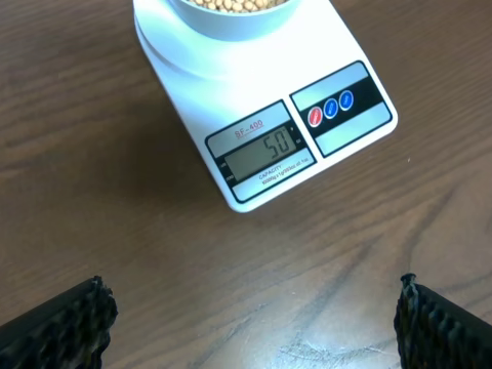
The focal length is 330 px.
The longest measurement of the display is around 5.1 centimeters.
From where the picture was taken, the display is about 24.9 centimeters away.
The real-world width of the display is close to 2.0 centimeters.
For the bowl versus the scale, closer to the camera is the bowl.
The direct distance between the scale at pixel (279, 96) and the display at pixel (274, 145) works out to 3.7 centimeters.
